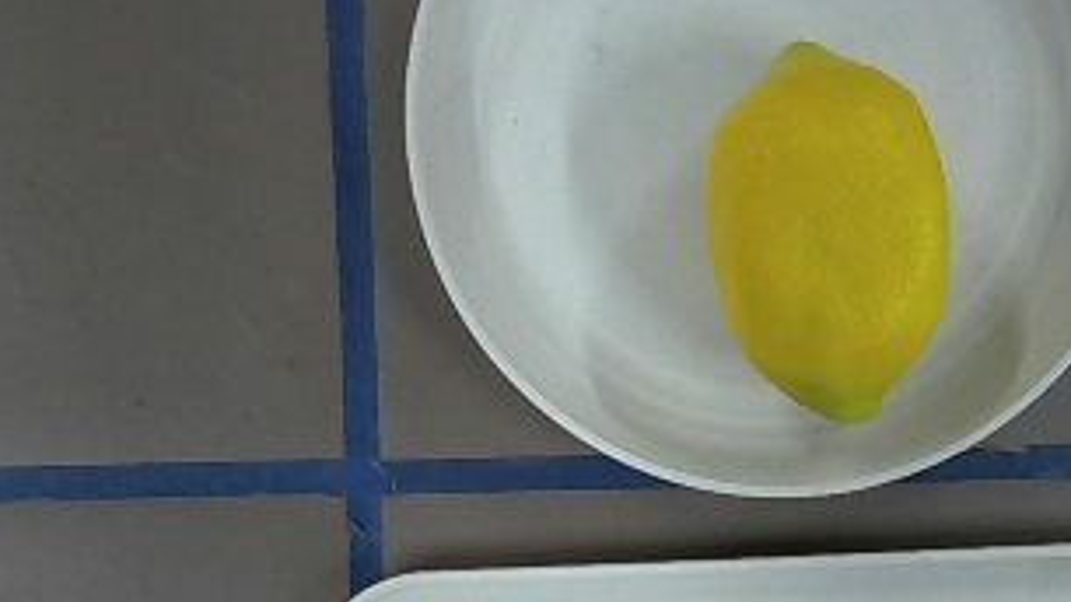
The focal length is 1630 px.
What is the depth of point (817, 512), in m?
0.461
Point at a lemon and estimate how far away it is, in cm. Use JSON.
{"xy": [827, 225], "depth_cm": 38.8}
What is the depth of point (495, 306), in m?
0.432
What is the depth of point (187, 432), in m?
0.454
